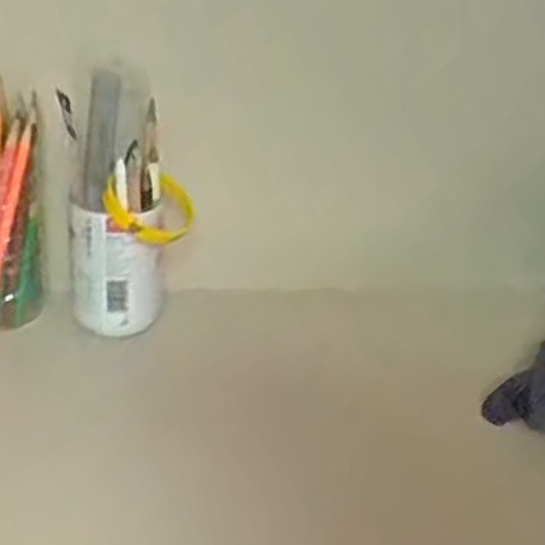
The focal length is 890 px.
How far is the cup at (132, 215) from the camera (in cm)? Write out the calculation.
Edge pixels: (127, 64), (127, 336)
Actual size ≈ 19.4 cm
Apparent size = 336 - 64 = 272 px
Depth = focal length × actual size / apparent size = 890 × 19.4 / 272 = 63.5 cm
